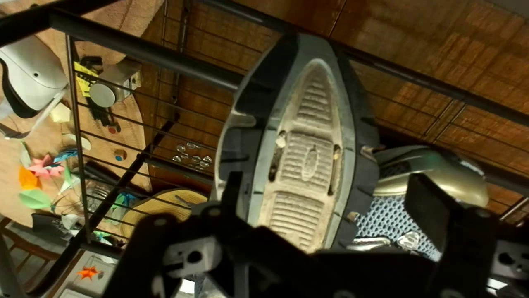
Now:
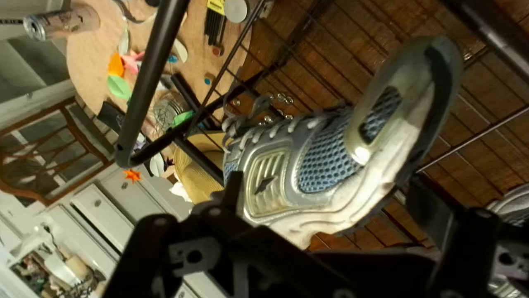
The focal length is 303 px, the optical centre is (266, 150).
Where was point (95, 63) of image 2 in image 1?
[7, 182]
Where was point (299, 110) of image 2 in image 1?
[212, 150]
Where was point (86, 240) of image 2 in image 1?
out of view
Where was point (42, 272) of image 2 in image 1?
out of view
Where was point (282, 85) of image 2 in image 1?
[186, 135]
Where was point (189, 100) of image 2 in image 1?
[109, 180]
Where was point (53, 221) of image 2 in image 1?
out of view
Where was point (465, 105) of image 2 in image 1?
hidden
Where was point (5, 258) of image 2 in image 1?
out of view
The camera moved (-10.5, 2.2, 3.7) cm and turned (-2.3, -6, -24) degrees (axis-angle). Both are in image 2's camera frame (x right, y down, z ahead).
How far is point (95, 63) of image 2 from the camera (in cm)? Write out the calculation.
In image 1: (7, 182)
Lens distortion: small
Corrected for the turn = (7, 182) rotated by (2.3, 6, 24) degrees = (67, 74)
Parallax in x = 67 - 95 = -28 px
Pixels from centre = 67 - 266 = -199 px
Depth = (focal length * move right - pixels from centre * move ahead) / parallax = (303 * (-10.5) - (-199) * 3.7) / (-28) = (-3181.5 - (-736.3)) / (-28) = -2445.2 / (-28) = 87.3 cm
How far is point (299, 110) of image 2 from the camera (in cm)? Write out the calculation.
In image 1: (212, 150)
Lens distortion: small
Corrected for the turn = (212, 150) rotated by (2.3, 6, 24) degrees = (250, 123)
Parallax in x = 250 - 299 = -49 px
Pixels from centre = 250 - 266 = -16 px
Depth = (focal length * move right - pixels from centre * move ahead) / parallax = (303 * (-10.5) - (-16) * 3.7) / (-49) = (-3181.5 - (-59.2)) / (-49) = -3122.3 / (-49) = 63.7 cm
